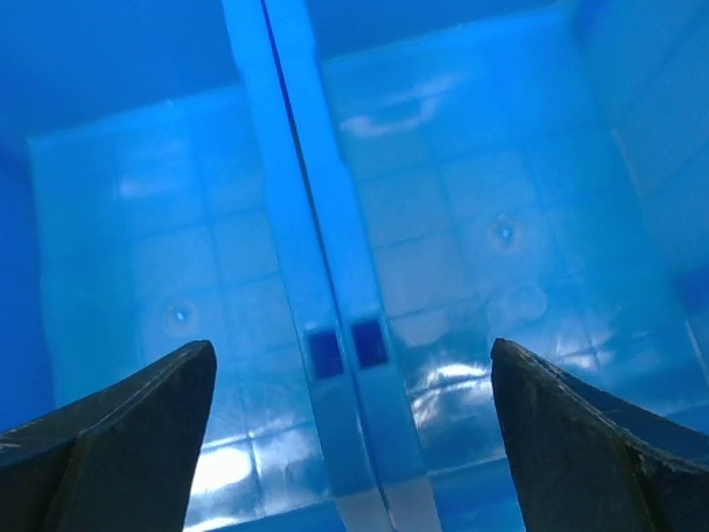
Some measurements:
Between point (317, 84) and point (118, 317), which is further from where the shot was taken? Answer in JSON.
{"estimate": "point (118, 317)"}
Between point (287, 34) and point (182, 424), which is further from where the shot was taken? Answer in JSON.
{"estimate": "point (287, 34)"}
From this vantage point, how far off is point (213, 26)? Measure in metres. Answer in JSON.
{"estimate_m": 0.240}
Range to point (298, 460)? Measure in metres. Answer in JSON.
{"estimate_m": 0.224}
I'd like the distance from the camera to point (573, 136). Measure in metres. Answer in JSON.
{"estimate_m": 0.257}
